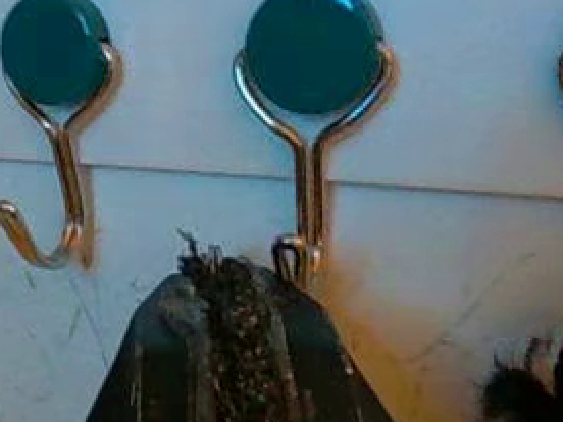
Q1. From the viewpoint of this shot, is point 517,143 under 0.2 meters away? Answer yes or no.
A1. Yes

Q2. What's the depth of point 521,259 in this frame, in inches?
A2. About 4.6 inches

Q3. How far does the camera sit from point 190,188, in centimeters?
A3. About 12.9 centimeters

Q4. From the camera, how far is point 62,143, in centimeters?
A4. About 13.2 centimeters

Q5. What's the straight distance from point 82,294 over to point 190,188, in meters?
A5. About 0.030 meters

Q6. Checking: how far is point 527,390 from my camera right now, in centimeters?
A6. About 12.1 centimeters

